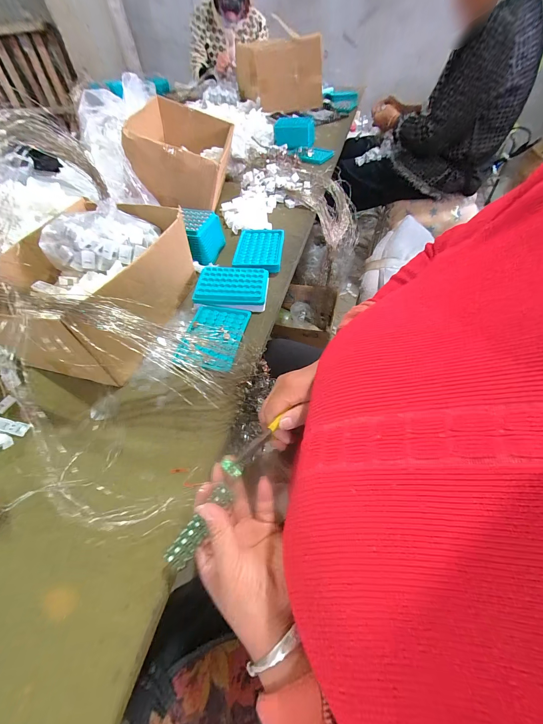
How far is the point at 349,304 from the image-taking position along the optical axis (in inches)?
61.31

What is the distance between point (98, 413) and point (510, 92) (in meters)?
1.478

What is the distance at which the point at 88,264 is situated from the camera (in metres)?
0.422

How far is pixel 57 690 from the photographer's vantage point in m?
0.255

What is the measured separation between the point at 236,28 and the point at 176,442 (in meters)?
2.219

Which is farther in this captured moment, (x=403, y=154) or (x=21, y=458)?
(x=403, y=154)

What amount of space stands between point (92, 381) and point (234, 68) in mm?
1911

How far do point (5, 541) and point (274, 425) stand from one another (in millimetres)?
332

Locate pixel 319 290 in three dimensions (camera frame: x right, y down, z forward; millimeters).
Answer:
(239, -363, 1431)

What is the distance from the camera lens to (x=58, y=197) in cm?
67.2

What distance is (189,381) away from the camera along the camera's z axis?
352mm

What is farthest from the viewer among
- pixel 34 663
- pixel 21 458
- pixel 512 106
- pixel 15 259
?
pixel 512 106

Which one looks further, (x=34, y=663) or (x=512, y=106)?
(x=512, y=106)

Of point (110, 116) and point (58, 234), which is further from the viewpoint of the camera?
point (110, 116)

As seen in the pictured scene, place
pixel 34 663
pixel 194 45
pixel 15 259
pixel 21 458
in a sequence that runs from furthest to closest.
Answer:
pixel 194 45
pixel 15 259
pixel 21 458
pixel 34 663

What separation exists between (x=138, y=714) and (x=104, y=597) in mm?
208

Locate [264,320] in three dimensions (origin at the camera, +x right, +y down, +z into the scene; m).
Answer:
(-0.014, -0.077, 0.513)

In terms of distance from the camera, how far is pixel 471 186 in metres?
1.147

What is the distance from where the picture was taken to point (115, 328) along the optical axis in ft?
1.070

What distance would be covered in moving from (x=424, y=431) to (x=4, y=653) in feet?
1.379

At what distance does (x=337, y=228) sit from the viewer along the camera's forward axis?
78.8 cm

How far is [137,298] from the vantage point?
1.359ft

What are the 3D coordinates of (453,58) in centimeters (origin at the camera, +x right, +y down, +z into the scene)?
(55.2, -92.4, 85.2)
